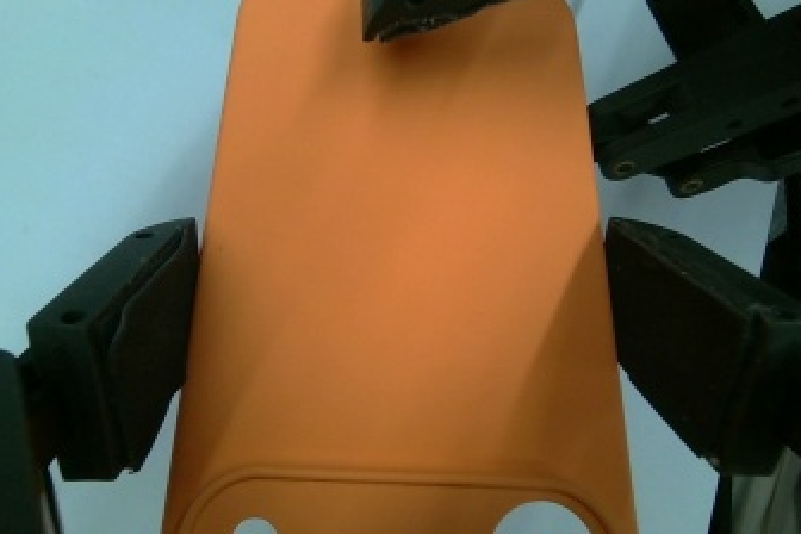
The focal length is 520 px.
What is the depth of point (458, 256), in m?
0.09
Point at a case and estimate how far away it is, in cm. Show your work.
Position in the image: (399, 258)
Endpoints: (203, 250), (601, 250)
Size in pixels = 601 - 203 = 398 px
Real size ≈ 6.7 cm
Depth = focal length · real size / size in pixels = 520 · 6.7 / 398 = 8.8 cm
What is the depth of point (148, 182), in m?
0.20
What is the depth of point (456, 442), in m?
0.08
